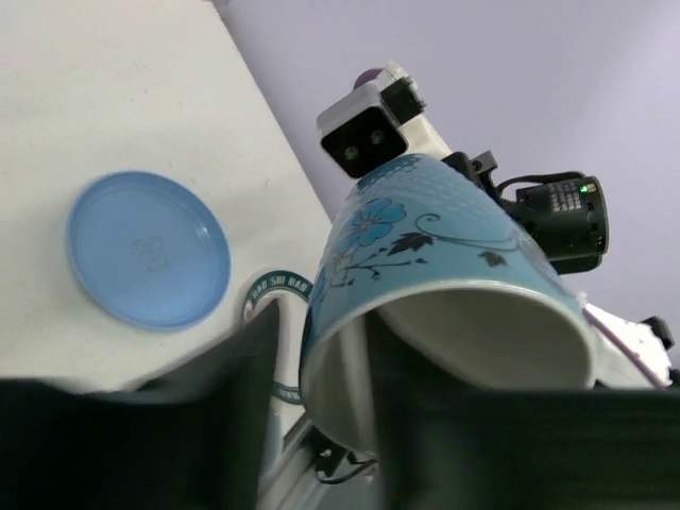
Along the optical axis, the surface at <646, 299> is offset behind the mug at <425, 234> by 555 mm.
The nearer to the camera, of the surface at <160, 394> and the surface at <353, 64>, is the surface at <160, 394>.
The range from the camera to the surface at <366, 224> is 129 mm.
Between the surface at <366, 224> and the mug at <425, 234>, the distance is 23 mm.
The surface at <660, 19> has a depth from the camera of 549 mm.
